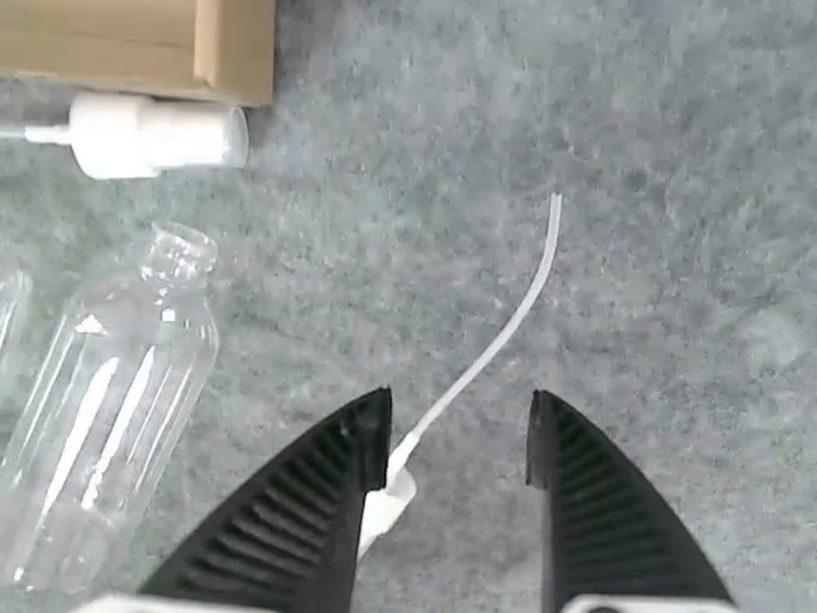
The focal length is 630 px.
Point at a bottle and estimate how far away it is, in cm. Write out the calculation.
Pixel: (127, 367)
Edge pixels: (37, 378), (176, 440)
Span in the image = √((176 − 37)² + (440 − 378)²) = 152 px
Real span ≈ 4.8 cm
Distance from the camera = focal length × real span ÷ span in the image = 630 × 4.8 ÷ 152 = 19.9 cm
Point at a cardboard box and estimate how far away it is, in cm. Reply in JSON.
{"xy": [164, 34], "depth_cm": 19.0}
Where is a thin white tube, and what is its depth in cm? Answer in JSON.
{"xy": [409, 444], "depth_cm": 21.6}
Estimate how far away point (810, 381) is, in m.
0.22
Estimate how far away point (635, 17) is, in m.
0.18
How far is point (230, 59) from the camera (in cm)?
14.6
